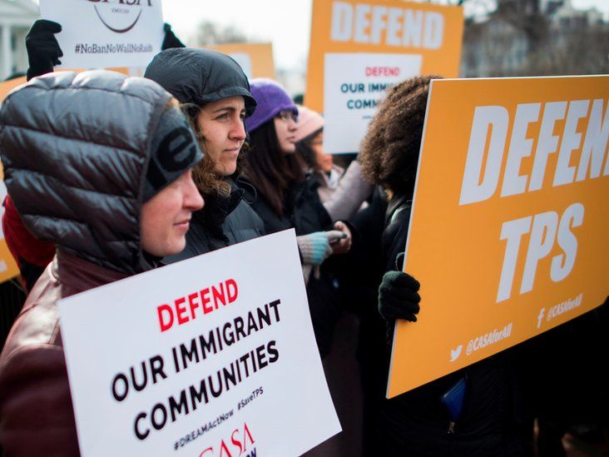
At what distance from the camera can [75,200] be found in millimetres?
1101

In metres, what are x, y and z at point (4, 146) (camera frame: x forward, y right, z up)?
(1.14, -0.59, 0.16)

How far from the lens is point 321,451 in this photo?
7.19 ft

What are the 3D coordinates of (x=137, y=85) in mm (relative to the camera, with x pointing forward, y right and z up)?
(1125, -320, 275)

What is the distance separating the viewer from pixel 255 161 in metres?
2.68

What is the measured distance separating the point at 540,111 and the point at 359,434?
1.95 meters

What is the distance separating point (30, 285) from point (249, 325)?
126 centimetres

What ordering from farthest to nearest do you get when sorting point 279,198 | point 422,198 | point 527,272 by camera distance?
point 279,198 → point 527,272 → point 422,198

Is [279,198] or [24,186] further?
[279,198]

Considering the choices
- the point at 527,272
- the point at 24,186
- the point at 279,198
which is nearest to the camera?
the point at 24,186

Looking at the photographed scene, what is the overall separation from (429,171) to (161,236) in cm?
72

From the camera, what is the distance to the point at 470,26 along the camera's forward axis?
1498 inches

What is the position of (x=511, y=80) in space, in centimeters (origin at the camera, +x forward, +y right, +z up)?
(165, 56, 40)

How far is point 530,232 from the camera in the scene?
1901 mm

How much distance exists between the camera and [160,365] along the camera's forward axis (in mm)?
1179

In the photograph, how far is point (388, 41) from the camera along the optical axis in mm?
3786

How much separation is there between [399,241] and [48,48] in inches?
61.4

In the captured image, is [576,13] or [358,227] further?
[576,13]

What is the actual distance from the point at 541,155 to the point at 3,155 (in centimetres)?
149

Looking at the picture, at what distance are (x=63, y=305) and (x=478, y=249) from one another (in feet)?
3.93

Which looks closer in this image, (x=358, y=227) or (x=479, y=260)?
(x=479, y=260)

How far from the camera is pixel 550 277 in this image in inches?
79.4

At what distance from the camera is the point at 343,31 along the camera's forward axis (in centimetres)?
362
